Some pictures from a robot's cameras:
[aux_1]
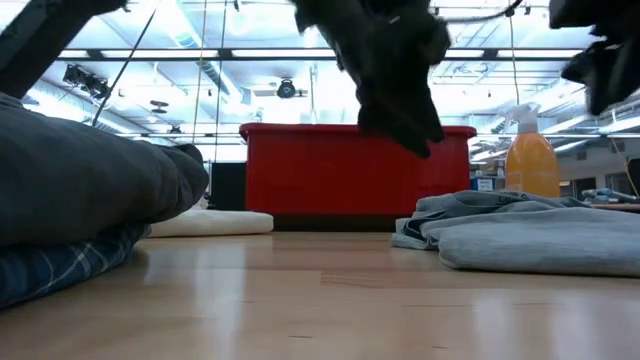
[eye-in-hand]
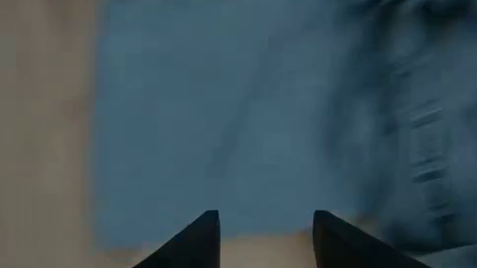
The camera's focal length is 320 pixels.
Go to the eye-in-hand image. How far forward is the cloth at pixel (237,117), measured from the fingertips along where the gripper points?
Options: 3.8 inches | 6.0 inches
6.0 inches
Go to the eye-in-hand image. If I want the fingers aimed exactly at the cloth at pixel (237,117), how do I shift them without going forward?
0.5 inches to the left; 0.2 inches up.
